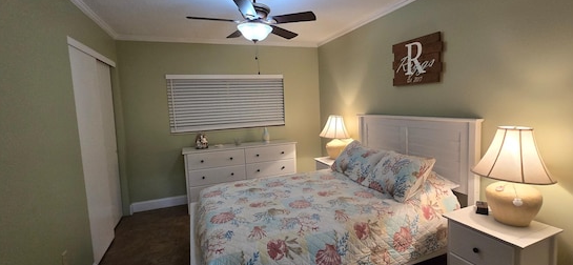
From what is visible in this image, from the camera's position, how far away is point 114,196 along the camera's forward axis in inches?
137

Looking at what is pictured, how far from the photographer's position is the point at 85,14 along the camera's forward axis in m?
2.71

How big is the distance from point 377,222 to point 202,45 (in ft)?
10.9

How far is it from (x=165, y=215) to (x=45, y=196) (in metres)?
2.11

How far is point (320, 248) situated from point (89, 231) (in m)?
1.99

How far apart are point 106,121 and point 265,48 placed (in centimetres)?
227

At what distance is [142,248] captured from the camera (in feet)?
9.60

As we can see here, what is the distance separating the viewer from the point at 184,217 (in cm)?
370

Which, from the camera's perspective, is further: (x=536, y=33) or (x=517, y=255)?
(x=536, y=33)

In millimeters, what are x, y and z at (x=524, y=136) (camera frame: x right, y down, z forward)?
(1380, 21, 1576)

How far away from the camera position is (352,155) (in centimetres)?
281

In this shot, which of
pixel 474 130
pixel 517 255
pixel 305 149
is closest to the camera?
pixel 517 255

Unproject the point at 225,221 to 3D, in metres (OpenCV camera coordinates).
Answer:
(-0.39, 0.58, 1.88)

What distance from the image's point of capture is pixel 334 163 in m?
3.00

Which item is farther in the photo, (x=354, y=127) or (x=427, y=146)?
(x=354, y=127)

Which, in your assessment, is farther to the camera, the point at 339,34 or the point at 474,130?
the point at 339,34

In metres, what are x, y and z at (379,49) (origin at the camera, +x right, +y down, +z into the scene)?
(1.03, -0.92, 3.11)

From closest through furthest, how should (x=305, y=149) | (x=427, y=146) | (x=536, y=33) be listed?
1. (x=536, y=33)
2. (x=427, y=146)
3. (x=305, y=149)

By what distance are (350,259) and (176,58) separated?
134 inches

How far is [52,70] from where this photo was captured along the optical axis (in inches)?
78.4

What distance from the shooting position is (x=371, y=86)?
3.30 metres

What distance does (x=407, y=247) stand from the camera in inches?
75.7

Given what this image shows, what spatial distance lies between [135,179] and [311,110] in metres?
2.72
